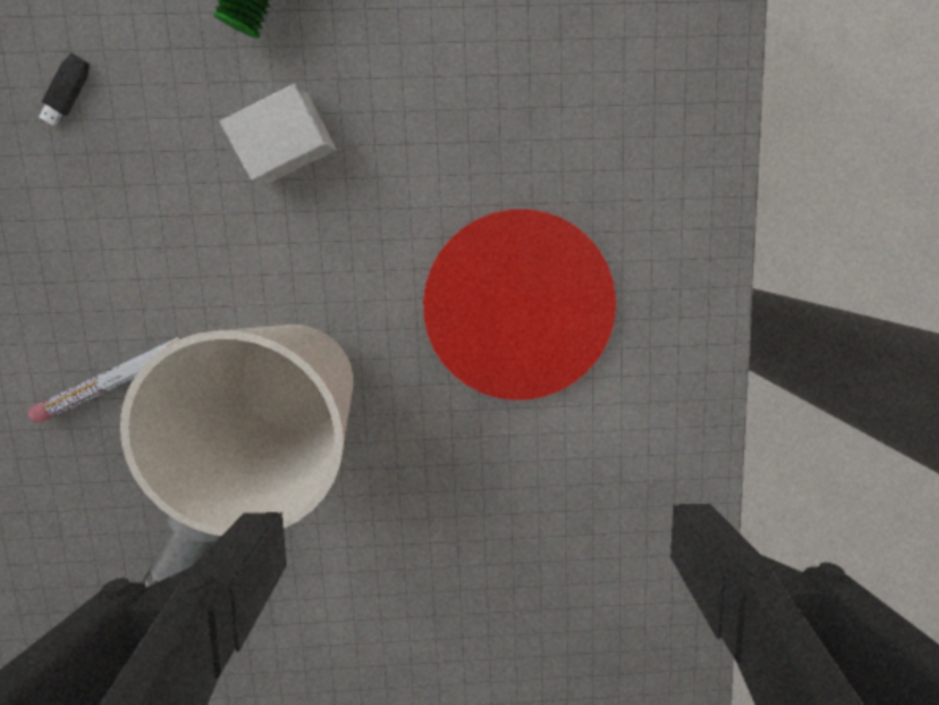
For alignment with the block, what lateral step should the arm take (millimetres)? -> Left 88 mm
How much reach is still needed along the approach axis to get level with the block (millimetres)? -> 129 mm
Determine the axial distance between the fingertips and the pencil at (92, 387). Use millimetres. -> 141 mm
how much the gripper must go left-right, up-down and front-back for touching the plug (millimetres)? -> Left 189 mm, up 140 mm, forward 145 mm
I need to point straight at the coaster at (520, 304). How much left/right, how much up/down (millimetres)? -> Right 21 mm, up 39 mm
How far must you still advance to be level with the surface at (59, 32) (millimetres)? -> 150 mm
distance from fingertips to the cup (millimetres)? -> 177 mm
